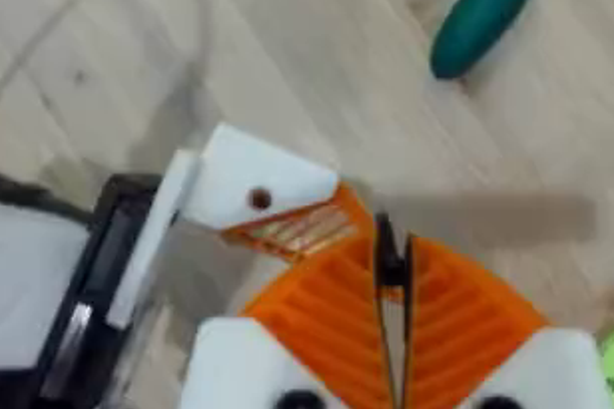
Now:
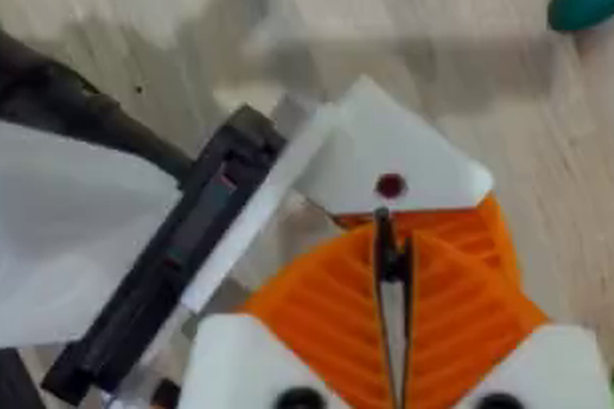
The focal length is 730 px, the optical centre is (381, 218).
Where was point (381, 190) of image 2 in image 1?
[253, 203]
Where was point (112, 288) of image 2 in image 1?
[49, 317]
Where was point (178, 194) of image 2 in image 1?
[88, 234]
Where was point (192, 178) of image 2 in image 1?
[96, 220]
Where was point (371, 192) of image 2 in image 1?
[244, 206]
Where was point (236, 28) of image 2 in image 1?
[176, 141]
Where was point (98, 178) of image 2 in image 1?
[11, 220]
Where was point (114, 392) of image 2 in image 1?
out of view
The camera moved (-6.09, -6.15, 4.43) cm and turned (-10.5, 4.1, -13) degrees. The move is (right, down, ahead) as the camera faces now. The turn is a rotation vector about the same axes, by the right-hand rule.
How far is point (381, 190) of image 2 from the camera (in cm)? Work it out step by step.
Match in image 1: (253, 203)
Lens distortion: small
Without the rotation = (253, 203) rotated by (10.5, -4.1, 13) degrees = (217, 31)
Parallax in x = 217 - 381 = -164 px
Pixels from centre = 217 - 381 = -164 px
Depth = (focal length * move right - pixels from centre * move ahead) / parallax = (730 * (-6.09) - (-164) * 4.43) / (-164) = (-4445.7 - (-726.52)) / (-164) = -3719.18 / (-164) = 22.7 cm
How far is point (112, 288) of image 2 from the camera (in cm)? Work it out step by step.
Match in image 1: (49, 317)
Lens distortion: small
Without the rotation = (49, 317) rotated by (10.5, -4.1, 13) degrees = (-16, 99)
Parallax in y = 99 - 288 = -189 px
Pixels from centre = 99 - 218 = -119 px
Depth = (focal length * move down - pixels from centre * move ahead) / parallax = (730 * (-6.15) - (-119) * 4.43) / (-189) = (-4489.5 - (-527.17)) / (-189) = -3962.33 / (-189) = 21.0 cm
